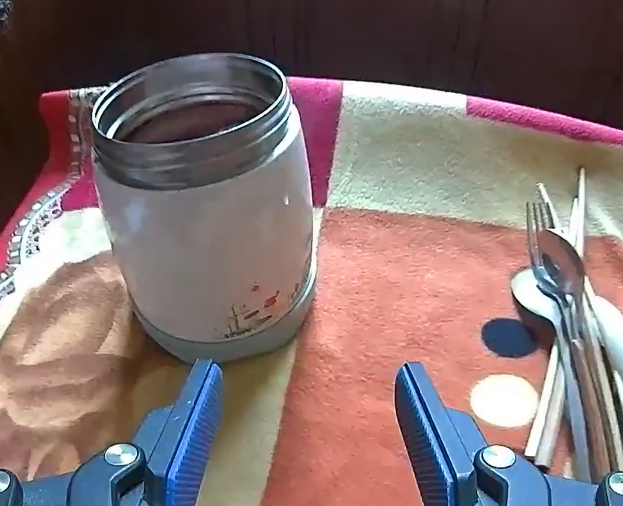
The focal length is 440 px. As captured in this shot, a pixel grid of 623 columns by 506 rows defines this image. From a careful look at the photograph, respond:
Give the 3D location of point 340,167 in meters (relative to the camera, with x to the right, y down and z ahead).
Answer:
(0.020, -0.059, 0.301)

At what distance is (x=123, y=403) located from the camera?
0.201 metres

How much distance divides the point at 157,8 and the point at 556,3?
2.941 feet

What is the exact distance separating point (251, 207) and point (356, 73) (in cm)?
90.3

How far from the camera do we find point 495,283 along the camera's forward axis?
258mm

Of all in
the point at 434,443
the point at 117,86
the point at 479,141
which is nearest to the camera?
the point at 434,443

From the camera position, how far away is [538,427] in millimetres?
191

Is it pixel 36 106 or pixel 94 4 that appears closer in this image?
pixel 36 106

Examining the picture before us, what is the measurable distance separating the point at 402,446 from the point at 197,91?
0.631 ft

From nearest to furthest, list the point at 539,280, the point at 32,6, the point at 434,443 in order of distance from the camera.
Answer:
the point at 434,443 < the point at 539,280 < the point at 32,6

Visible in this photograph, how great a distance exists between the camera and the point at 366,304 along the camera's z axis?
0.813 feet

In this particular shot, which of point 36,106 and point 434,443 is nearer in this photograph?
point 434,443

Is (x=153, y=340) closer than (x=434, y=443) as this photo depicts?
No

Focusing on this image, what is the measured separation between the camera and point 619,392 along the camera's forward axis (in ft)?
0.619

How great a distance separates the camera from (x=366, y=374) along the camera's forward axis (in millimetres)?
218

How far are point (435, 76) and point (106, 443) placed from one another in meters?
0.970

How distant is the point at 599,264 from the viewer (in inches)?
10.49

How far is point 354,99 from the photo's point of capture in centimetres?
30.9

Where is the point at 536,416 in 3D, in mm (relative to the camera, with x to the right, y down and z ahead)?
(118, 84, 197)

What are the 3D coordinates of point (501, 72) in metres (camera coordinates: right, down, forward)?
(0.429, -0.411, 0.875)

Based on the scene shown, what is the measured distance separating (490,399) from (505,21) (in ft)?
2.861

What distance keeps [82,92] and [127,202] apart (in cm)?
25.8

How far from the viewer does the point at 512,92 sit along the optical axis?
2.961 feet
